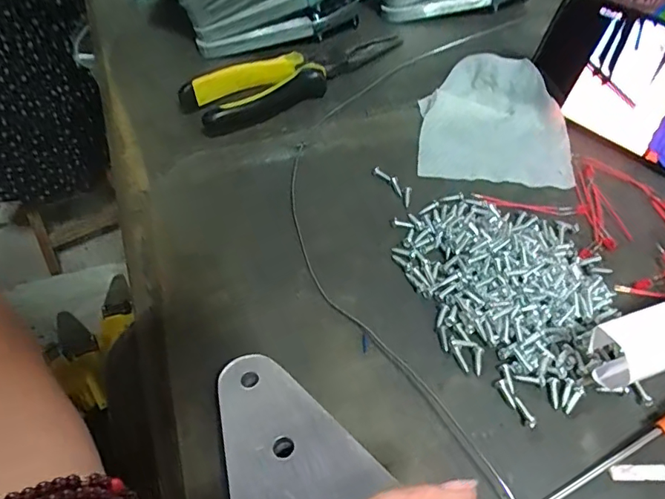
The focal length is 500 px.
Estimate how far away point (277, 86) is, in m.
0.362
